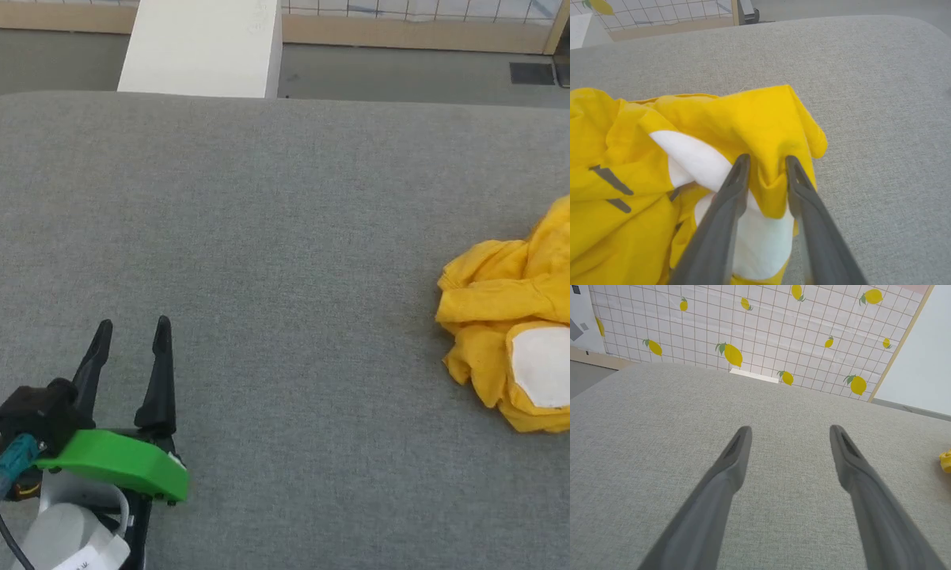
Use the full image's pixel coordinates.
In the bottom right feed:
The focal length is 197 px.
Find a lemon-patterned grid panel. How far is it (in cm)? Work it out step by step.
Location: (766, 321)
Opposite edges: (603, 340), (901, 340)
Apparent span = 901 - 603 = 298 px
Real span: about 129.6 cm
Depth = focal length * real span / apparent span = 197 * 129.6 / 298 = 85.7 cm
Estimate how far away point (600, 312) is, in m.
0.770
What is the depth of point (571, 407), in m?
0.239
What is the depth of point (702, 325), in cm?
79.9
